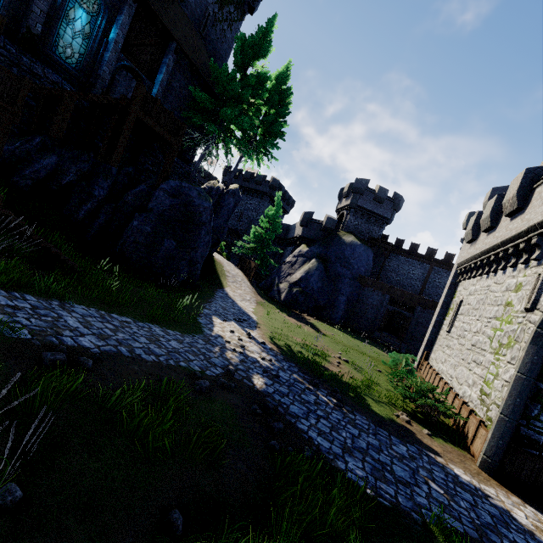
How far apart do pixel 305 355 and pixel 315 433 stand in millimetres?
6425

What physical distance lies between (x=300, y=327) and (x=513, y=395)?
11.8 meters

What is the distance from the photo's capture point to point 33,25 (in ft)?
35.9

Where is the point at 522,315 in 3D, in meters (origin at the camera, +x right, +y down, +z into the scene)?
(8.90, 1.55, 9.63)

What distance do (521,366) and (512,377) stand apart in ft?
1.50

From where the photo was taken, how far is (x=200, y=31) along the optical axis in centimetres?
2120

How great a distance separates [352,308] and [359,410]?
21282 millimetres

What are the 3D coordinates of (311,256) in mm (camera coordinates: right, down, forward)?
(4683, -1725, 31547)

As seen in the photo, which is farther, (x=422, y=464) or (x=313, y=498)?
(x=422, y=464)

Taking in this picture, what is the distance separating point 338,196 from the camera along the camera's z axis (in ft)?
127

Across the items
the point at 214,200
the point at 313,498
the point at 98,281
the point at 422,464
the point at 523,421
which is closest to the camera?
the point at 313,498

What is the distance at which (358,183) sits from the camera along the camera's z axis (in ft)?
110

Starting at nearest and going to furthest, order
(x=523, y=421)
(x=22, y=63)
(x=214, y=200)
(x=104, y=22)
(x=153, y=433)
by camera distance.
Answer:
(x=153, y=433) → (x=523, y=421) → (x=22, y=63) → (x=104, y=22) → (x=214, y=200)

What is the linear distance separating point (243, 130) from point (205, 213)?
25.1 feet

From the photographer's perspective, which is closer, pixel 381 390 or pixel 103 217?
pixel 381 390

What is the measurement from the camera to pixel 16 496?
2443 mm

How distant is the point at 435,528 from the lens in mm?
5066

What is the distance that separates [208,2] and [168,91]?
33.0 feet

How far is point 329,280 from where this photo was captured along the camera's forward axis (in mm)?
29500

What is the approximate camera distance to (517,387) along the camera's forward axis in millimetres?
8078

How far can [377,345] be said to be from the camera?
24031mm

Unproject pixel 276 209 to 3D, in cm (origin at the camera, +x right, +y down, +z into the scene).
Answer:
(56, -743, 3234)
